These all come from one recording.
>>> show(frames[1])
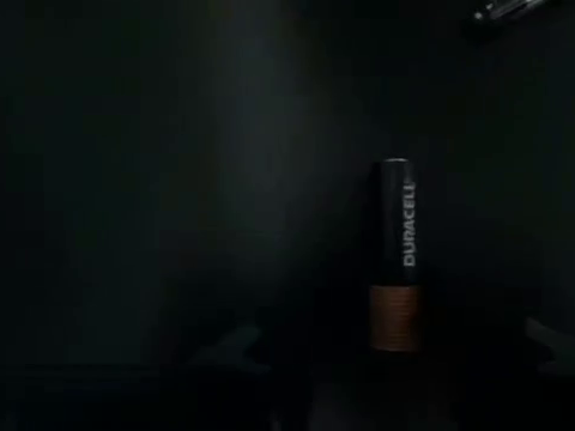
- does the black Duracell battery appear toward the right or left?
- right
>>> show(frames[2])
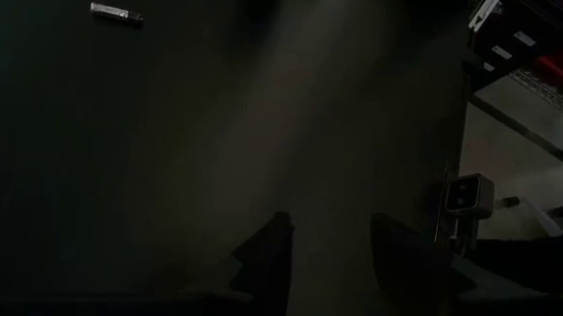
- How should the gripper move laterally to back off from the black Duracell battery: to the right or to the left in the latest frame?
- right
